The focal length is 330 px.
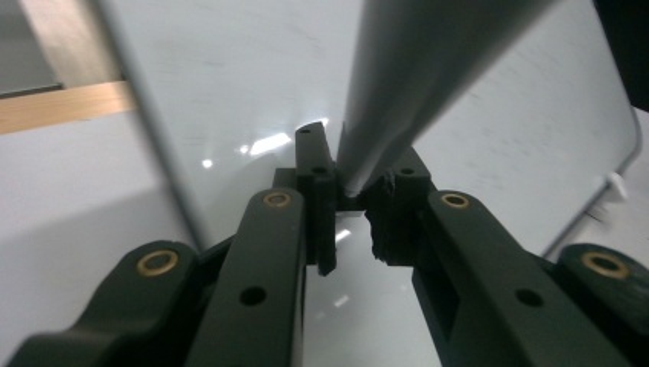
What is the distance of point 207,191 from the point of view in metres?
0.10

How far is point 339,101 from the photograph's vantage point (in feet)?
0.44

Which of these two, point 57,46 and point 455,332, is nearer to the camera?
point 455,332

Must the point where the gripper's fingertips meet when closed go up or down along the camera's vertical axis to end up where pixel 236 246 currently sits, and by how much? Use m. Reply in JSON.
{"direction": "down", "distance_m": 0.017}

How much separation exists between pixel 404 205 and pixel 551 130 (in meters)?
0.19

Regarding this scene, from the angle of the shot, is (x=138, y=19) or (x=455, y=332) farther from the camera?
(x=138, y=19)

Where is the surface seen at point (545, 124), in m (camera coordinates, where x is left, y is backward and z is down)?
(-0.146, -0.218, -0.039)

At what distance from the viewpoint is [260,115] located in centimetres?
11.4

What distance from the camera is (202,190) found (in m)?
0.10

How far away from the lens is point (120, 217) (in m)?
0.20

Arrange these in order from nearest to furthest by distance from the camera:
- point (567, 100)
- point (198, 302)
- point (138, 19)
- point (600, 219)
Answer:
point (198, 302), point (138, 19), point (567, 100), point (600, 219)

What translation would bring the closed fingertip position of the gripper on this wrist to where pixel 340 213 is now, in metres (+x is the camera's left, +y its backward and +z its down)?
(0.000, -0.001, 0.014)

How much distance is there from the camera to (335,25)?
13.9 cm

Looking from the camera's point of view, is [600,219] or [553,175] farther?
[600,219]

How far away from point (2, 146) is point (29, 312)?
14.6cm

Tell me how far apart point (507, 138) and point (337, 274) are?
0.449 ft

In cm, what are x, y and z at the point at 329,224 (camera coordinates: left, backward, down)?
(-0.1, -8.9, 1.1)

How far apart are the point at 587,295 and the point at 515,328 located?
0.067ft

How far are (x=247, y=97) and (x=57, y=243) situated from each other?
157mm

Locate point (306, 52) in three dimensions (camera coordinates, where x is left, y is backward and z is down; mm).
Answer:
(7, -129, -51)

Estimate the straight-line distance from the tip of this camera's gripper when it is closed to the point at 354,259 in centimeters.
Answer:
3.4

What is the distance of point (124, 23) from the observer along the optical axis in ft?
0.32

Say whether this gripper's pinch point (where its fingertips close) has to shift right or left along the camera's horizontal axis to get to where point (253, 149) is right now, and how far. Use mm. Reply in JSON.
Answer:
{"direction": "left", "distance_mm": 28}

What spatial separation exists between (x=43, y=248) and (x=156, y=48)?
153 millimetres

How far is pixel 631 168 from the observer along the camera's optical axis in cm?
33.2

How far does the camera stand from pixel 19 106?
0.997 feet

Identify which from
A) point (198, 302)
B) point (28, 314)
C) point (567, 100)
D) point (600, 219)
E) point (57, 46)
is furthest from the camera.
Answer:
point (57, 46)
